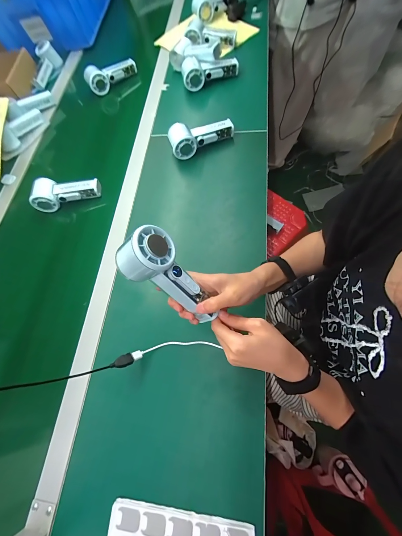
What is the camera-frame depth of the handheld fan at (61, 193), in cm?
54.2
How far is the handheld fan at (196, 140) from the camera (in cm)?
54.0
